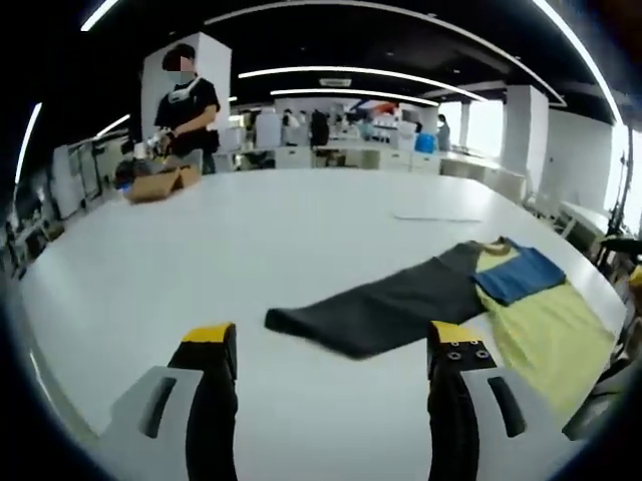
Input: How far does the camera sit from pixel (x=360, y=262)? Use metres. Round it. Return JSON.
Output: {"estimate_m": 0.36}
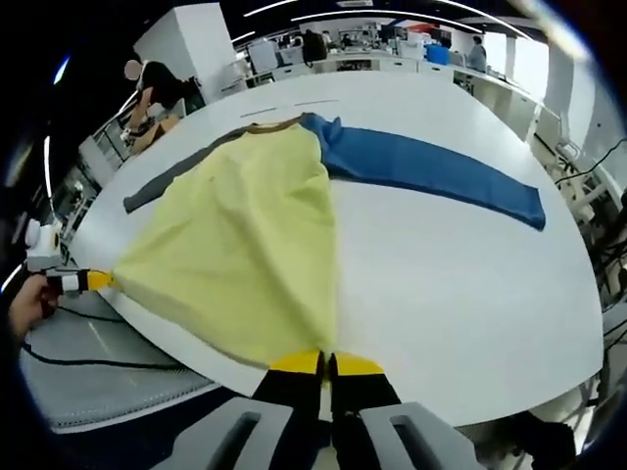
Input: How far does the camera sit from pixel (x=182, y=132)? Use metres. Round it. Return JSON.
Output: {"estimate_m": 0.62}
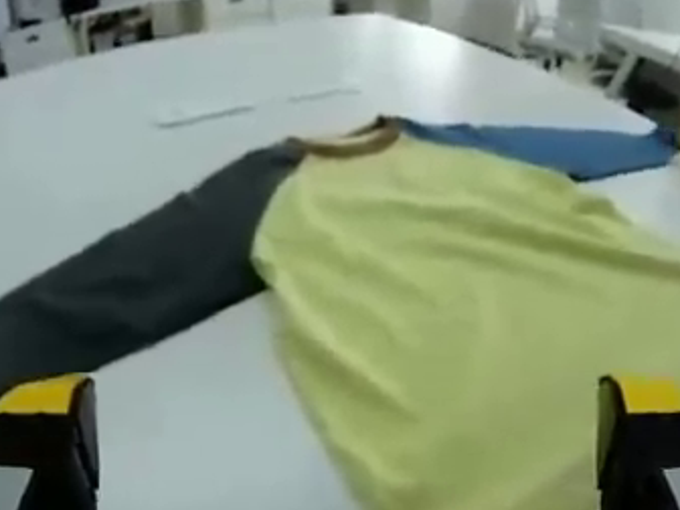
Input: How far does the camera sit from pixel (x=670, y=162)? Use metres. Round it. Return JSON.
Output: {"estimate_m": 0.46}
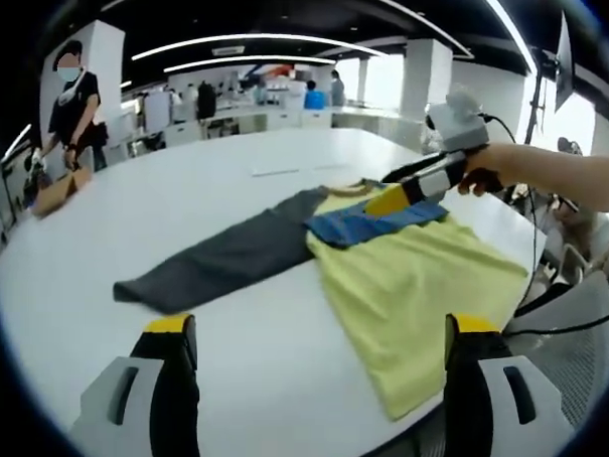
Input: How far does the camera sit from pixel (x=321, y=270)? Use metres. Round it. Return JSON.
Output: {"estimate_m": 0.27}
